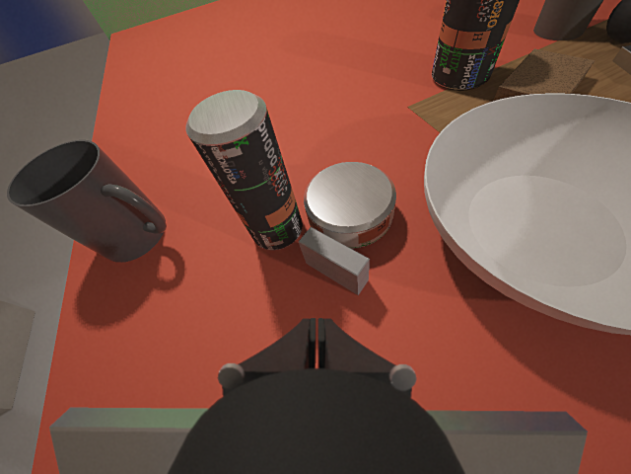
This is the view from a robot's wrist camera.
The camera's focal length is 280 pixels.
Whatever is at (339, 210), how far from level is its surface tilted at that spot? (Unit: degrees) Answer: About 0°
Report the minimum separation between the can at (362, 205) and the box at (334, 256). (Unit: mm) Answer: About 9 mm
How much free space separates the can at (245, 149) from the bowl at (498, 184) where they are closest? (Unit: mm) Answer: About 108 mm
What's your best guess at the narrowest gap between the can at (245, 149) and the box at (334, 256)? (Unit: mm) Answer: About 23 mm
